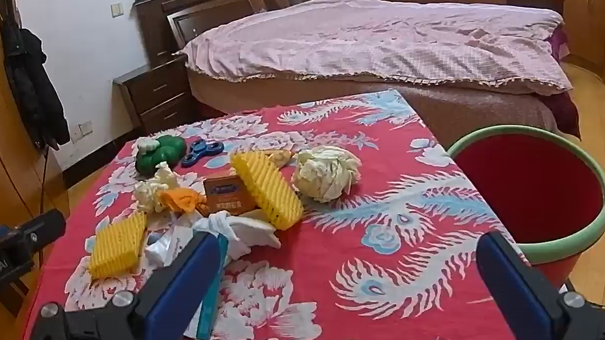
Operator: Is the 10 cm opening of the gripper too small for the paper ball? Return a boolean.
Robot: False
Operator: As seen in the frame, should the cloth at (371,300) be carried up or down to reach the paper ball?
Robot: Up.
